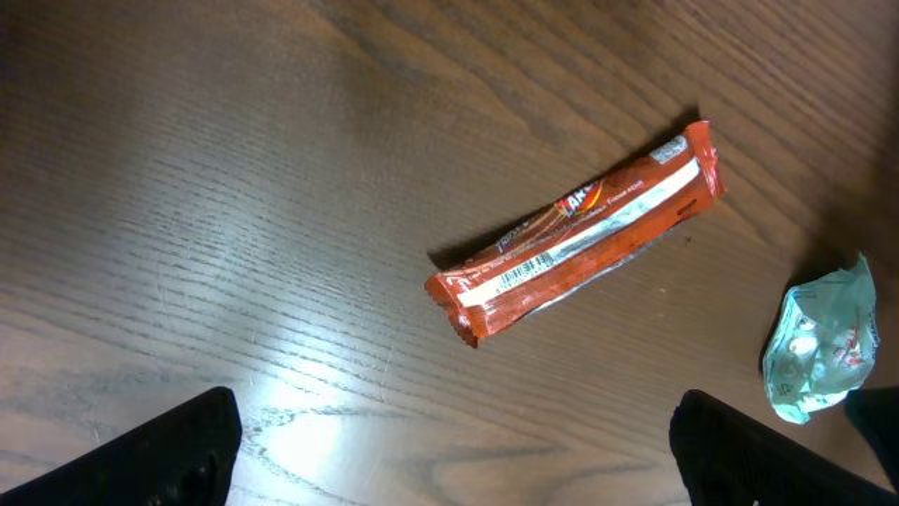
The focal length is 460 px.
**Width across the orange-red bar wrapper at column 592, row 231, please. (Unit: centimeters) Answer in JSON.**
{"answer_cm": 4.6}

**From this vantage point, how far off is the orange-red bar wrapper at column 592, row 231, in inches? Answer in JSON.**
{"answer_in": 9.6}

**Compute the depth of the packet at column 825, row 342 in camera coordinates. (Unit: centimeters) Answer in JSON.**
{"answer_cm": 29.7}

